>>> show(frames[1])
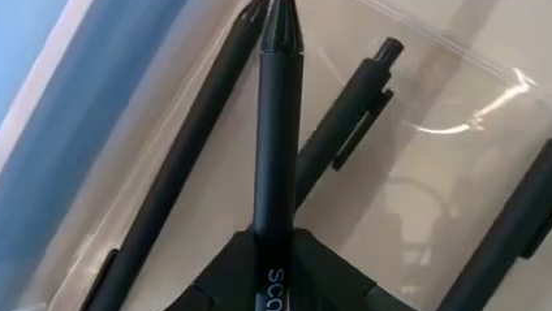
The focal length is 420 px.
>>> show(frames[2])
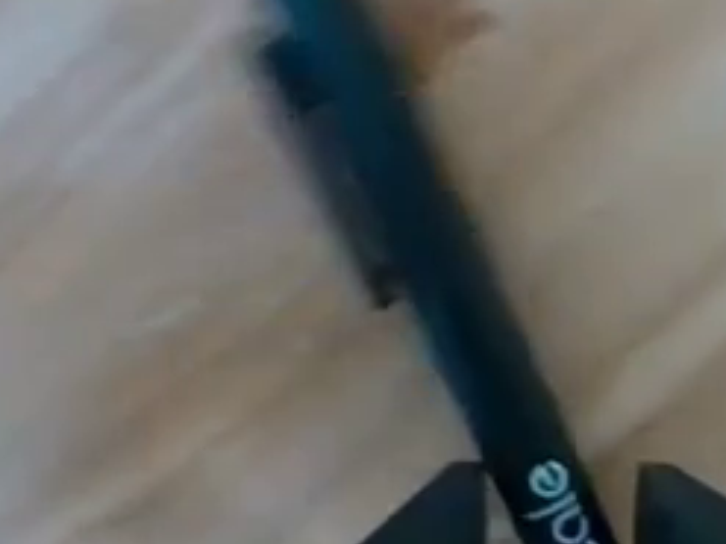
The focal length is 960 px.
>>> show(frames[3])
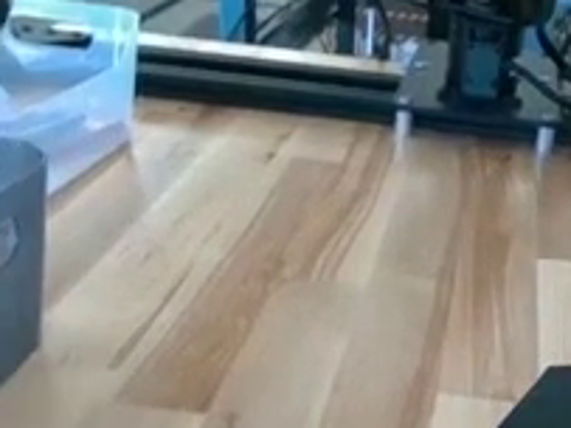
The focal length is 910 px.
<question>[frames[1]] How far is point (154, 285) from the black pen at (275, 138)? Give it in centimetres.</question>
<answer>roughly 7.9 centimetres</answer>
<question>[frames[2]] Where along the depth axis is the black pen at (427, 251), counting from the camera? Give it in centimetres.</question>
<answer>roughly 9.4 centimetres</answer>
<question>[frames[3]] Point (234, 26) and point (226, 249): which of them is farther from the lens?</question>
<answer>point (234, 26)</answer>
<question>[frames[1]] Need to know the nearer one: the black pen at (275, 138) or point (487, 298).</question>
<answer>the black pen at (275, 138)</answer>
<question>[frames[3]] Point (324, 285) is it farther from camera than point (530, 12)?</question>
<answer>no</answer>
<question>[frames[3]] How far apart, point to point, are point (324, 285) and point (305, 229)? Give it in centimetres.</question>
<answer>roughly 6.7 centimetres</answer>
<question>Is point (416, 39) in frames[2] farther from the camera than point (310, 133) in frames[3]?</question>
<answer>no</answer>
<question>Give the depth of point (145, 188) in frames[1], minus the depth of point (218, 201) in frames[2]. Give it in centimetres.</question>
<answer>4.4 centimetres</answer>
